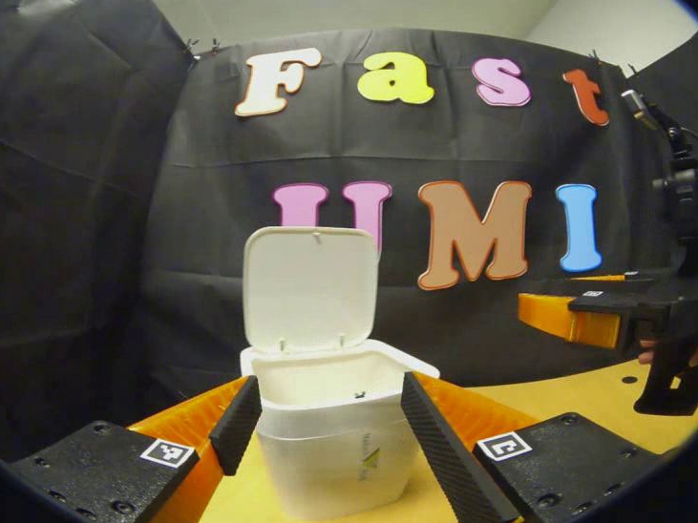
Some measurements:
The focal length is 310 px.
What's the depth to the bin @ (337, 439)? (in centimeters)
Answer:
~25.6cm
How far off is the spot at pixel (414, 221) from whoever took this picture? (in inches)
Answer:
~29.3in
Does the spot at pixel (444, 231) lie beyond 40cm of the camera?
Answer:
yep
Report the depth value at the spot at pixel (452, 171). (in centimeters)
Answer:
~72.6cm
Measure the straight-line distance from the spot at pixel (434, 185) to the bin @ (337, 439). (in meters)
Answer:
~0.663m
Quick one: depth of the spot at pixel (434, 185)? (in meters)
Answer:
~0.718m
